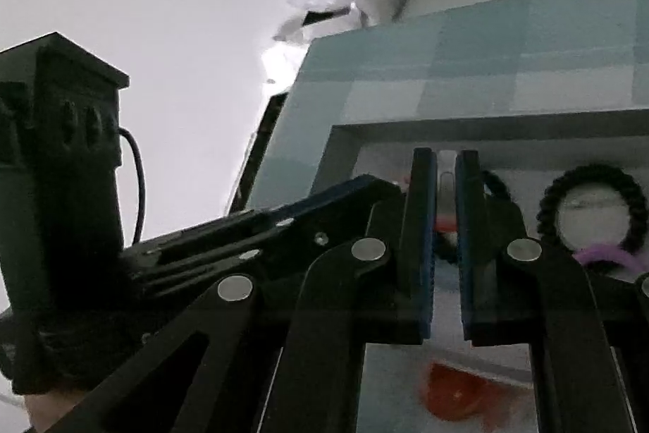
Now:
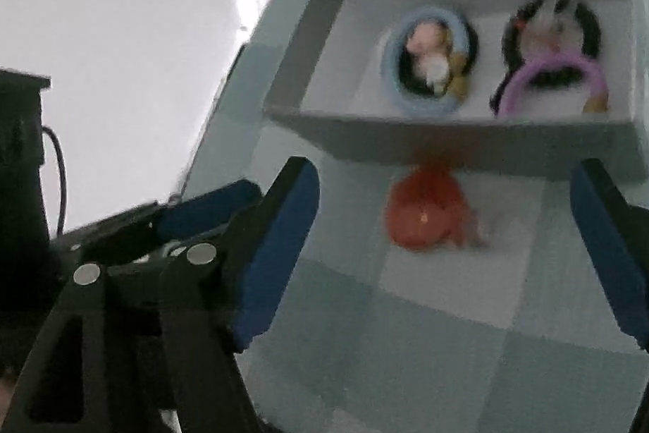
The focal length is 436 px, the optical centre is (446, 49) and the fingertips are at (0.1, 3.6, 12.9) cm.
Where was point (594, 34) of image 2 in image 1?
[643, 216]
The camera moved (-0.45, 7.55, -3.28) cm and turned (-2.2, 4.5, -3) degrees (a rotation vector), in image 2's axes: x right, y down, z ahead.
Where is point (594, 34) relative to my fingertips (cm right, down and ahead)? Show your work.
Same point in image 1: (643, 216)
Lens distortion: too large to triangulate
Depth ≈ 20.1 cm
Right of the camera ≈ 7.1 cm
Down from the camera ≈ -0.8 cm
From the fingertips = (right, down, depth) - fingertips = (7.1, -0.8, 20.1) - (0.1, 3.6, 12.9) = (7.0, -4.4, 7.2) cm
Would closing now pinch that exact spot? no
